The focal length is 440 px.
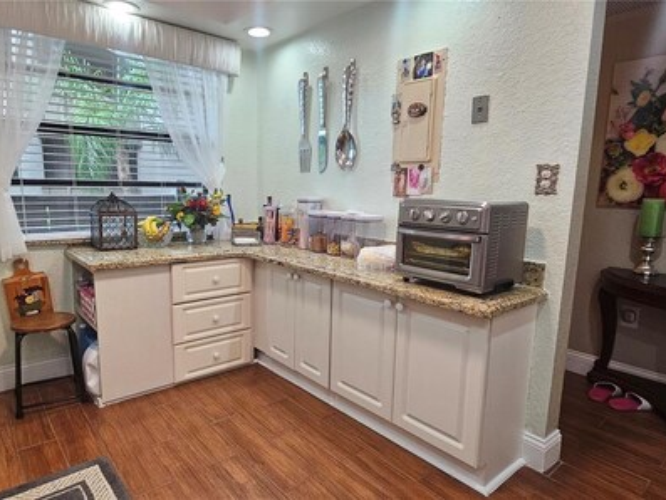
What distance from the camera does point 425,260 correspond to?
1.94 meters

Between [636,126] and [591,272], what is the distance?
0.93 metres

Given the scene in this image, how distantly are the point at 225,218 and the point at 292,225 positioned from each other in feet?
1.72

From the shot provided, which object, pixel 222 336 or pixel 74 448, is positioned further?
pixel 222 336

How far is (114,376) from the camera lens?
2357 mm

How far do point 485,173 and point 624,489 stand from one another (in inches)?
57.2

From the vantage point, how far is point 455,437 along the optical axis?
6.06 feet

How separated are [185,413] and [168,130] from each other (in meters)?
1.82

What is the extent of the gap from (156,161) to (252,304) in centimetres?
121

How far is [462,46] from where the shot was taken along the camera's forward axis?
2.13 m

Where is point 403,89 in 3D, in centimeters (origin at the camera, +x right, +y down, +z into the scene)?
(38, -87, 241)

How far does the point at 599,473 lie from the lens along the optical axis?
1.99 m

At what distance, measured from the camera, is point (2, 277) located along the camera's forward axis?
242 centimetres

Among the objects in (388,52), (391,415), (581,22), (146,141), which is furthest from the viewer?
(146,141)

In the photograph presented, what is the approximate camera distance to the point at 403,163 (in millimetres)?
2462

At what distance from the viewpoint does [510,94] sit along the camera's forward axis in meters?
1.98

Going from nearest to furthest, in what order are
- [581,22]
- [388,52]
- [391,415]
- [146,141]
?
[581,22] < [391,415] < [388,52] < [146,141]

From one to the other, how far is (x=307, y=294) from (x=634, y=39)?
2487 mm

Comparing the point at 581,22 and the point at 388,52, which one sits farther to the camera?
the point at 388,52

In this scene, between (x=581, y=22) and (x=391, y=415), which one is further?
(x=391, y=415)

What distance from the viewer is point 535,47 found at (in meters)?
1.88

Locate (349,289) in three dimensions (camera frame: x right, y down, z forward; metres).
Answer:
(0.08, 0.20, 2.20)

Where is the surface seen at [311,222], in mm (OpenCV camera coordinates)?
(-147, -179, 2844)
